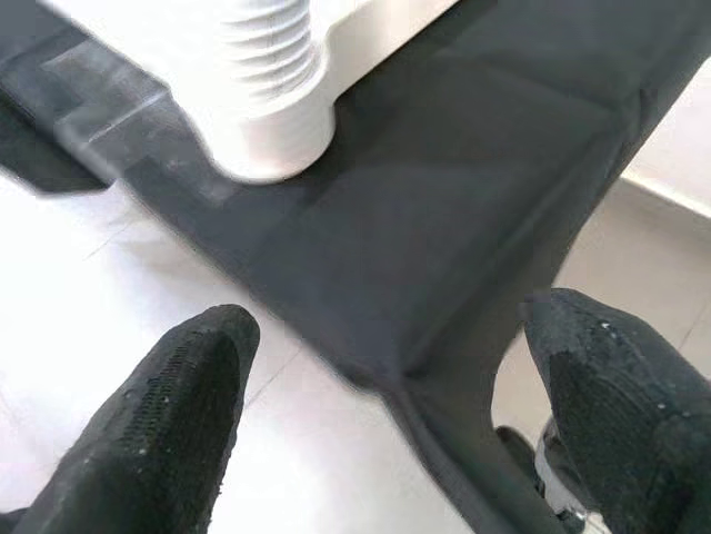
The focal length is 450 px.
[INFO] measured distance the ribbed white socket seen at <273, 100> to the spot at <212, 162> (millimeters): 79
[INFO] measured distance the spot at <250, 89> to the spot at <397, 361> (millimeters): 128
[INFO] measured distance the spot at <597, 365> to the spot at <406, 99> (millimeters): 231
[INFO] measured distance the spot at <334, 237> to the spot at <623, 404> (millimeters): 173
